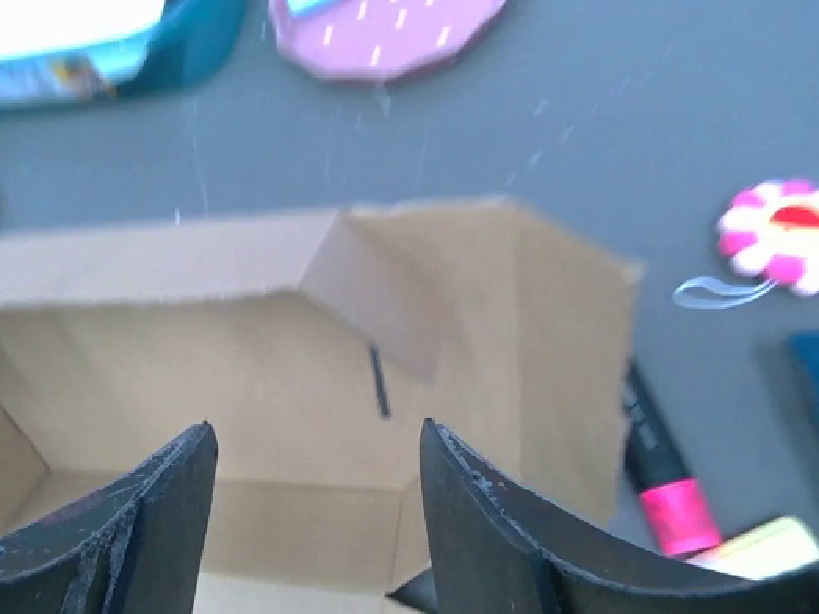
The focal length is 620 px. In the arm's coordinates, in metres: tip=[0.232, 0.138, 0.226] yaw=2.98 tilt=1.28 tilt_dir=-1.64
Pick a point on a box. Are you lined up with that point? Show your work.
Box: pixel (320, 331)
Spot straight below the gripper: (430, 533)
Gap right in the picture ≈ -0.034 m
Gap up in the picture ≈ 0.082 m
Picture right, in the arm's axes = (cos(yaw), sin(yaw)) = (cos(2.98), sin(2.98)) = (-0.987, 0.161)
Picture up, in the arm's axes = (-sin(yaw), cos(yaw)) = (-0.161, -0.987)
Move = gap right * picture right + gap up * picture up = -0.034 * (-0.987, 0.161) + 0.082 * (-0.161, -0.987) = (0.020, -0.086) m
Target = tip + move = (0.232, 0.138) + (0.020, -0.086) = (0.252, 0.052) m
Distance to move = sqrt(0.020^2 + (-0.086)^2) = 0.088 m
Lined up (within 0.02 m)? 0.088 >= 0.02, so no
